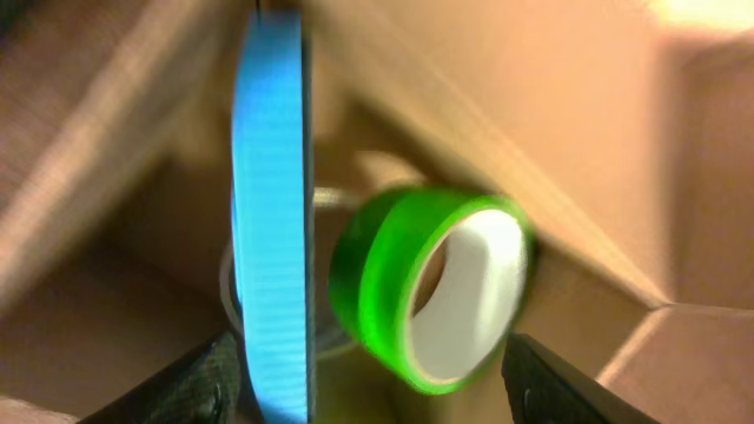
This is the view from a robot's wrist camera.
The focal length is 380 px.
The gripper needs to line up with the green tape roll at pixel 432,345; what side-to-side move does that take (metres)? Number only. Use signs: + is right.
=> 0.028
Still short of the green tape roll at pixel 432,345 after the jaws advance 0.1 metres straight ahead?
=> Nope.
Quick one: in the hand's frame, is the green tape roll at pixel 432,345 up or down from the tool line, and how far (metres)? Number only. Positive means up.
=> -0.061
